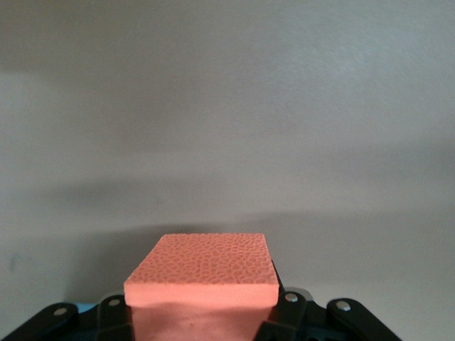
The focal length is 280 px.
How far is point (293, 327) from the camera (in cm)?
9.1
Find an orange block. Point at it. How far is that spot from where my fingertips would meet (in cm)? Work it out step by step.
Where the fingertips would meet: pixel (211, 271), depth ≈ 16.4 cm
Orange block: pixel (202, 287), depth ≈ 10.3 cm
Ahead = object depth - fingertip depth = 10.3 - 16.4 = -6.1 cm
Right of the fingertips ≈ 0.1 cm
Down from the fingertips ≈ -1.6 cm
Total distance = √(ahead² + right² + down²) = √((-6.1)² + 0.1² + (-1.6)²) = 6.3 cm
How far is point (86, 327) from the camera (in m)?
0.104
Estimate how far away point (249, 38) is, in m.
0.219
